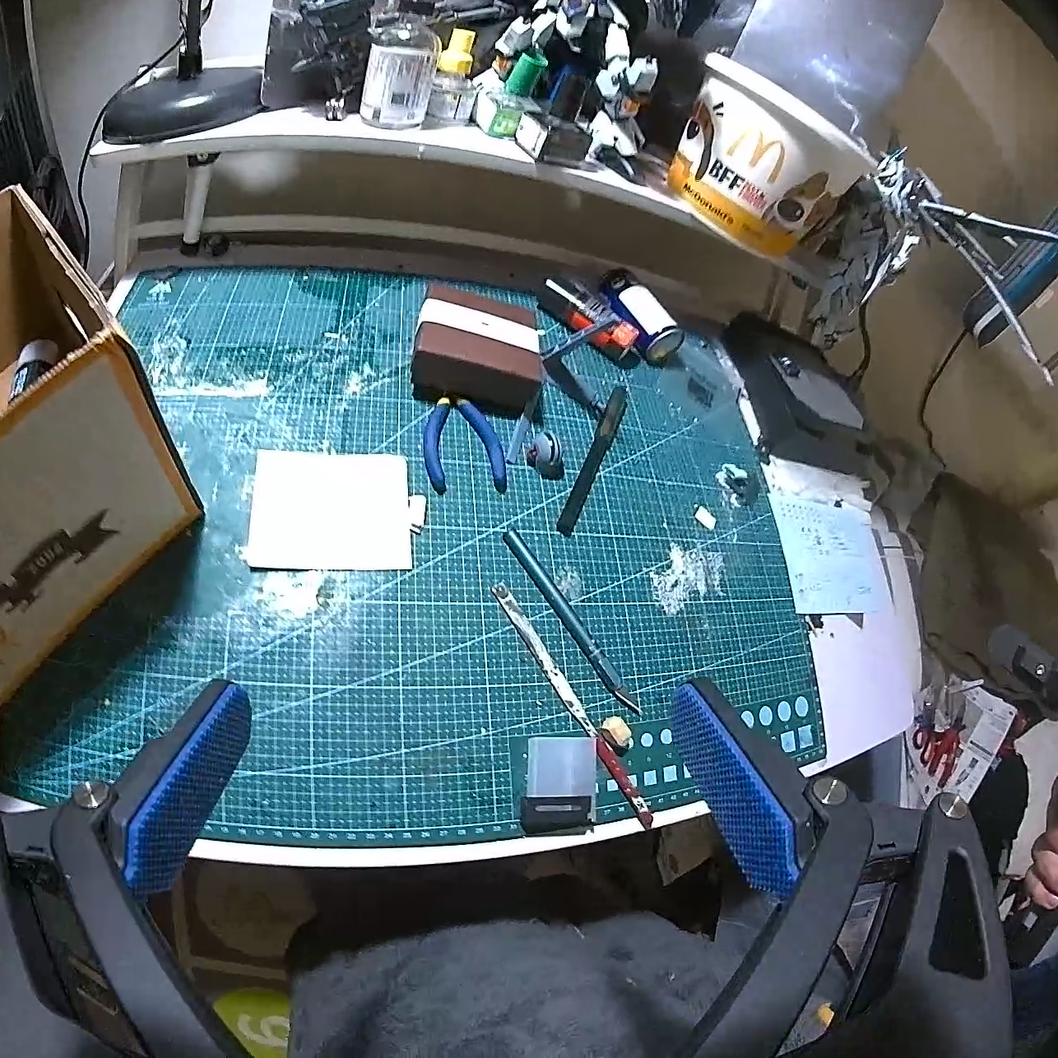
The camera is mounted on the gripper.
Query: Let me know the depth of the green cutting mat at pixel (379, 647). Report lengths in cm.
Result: Around 27.4 centimetres.
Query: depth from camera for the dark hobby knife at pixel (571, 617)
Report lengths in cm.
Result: Around 30.2 centimetres.
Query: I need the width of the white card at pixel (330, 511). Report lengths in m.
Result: Around 0.105 metres.
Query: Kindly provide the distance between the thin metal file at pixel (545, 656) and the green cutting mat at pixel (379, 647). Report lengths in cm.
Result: Around 9.6 centimetres.
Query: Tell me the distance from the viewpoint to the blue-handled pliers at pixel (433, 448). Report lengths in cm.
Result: Around 32.6 centimetres.
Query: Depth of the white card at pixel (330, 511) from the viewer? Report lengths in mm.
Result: Around 299 millimetres.
